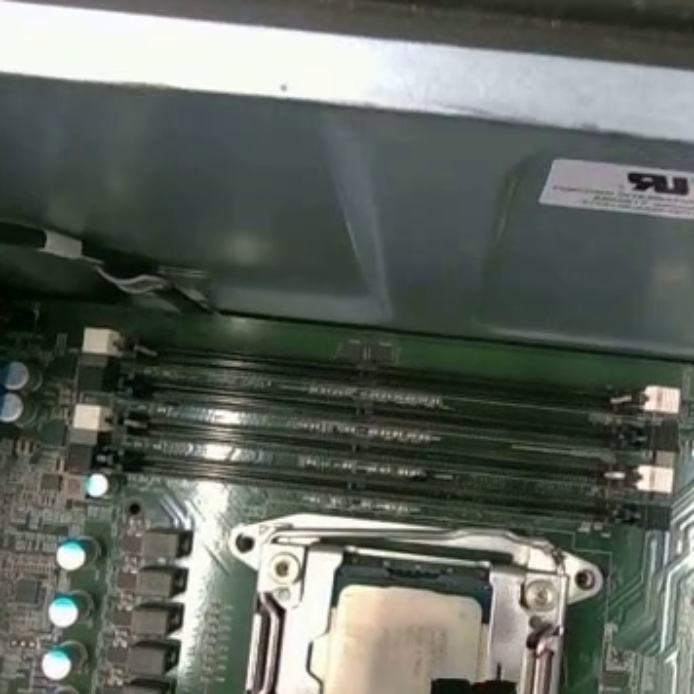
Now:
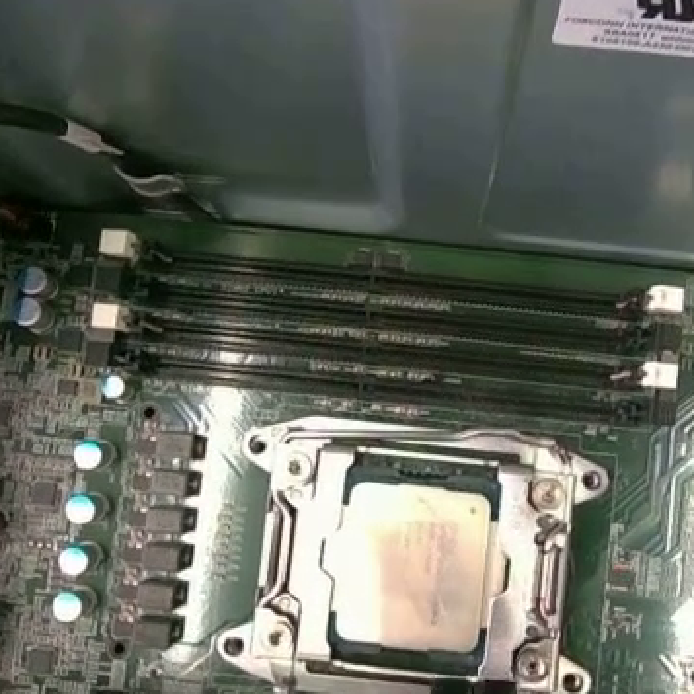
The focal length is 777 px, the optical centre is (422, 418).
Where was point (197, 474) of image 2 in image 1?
[183, 571]
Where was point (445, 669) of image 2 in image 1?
out of view
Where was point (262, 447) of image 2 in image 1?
[249, 544]
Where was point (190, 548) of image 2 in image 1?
[176, 648]
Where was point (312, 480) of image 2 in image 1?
[300, 581]
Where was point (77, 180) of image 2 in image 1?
[58, 277]
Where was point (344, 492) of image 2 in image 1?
[332, 593]
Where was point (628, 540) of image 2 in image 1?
[622, 640]
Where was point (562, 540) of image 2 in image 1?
[554, 643]
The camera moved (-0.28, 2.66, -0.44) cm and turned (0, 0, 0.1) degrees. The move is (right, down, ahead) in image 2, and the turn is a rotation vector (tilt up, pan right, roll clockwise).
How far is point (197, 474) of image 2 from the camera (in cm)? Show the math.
Match in image 1: (183, 571)
Lens distortion: small
Without the rotation = (183, 571) rotated by (0, 0, -0.1) degrees = (183, 571)
Shift in y = 571 - 474 = 97 px
Pixels from centre = 571 - 418 = 153 px
Depth = (focal length * move down - pixels from centre * move ahead) / shift = (777 * 2.66 - 153 * (-0.44)) / 97 = (2066.82 - (-67.32)) / 97 = 2134.14 / 97 = 22.0 cm
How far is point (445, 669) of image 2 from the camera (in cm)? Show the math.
Match in image 1: out of view, so can't triangulate
Depth by eye ≈ 20.8 cm
